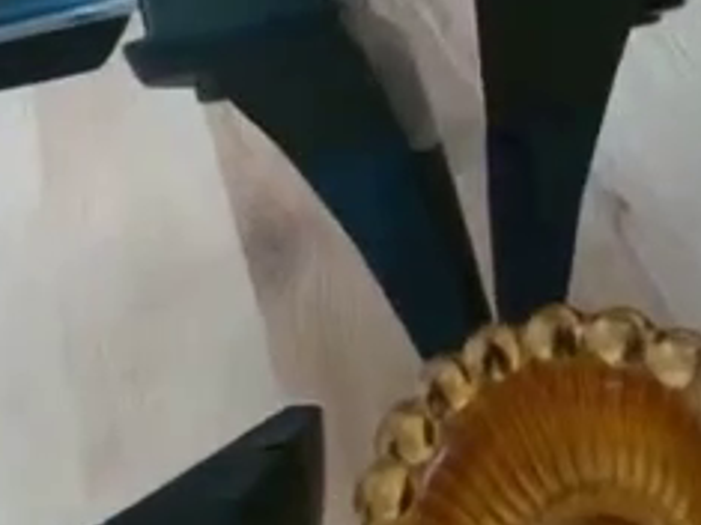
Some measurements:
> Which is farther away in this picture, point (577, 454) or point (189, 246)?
point (189, 246)
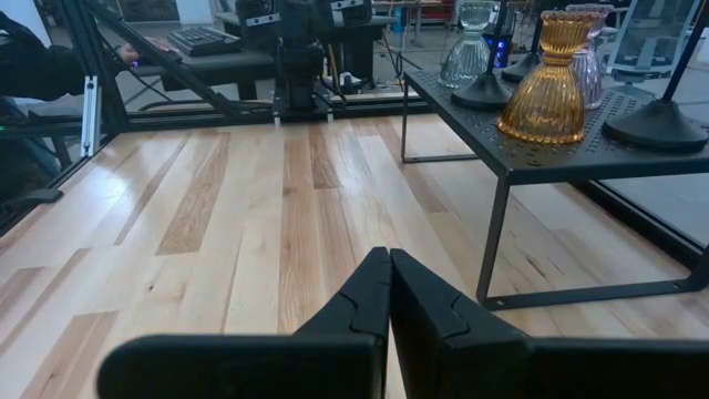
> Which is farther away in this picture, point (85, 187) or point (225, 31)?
point (225, 31)
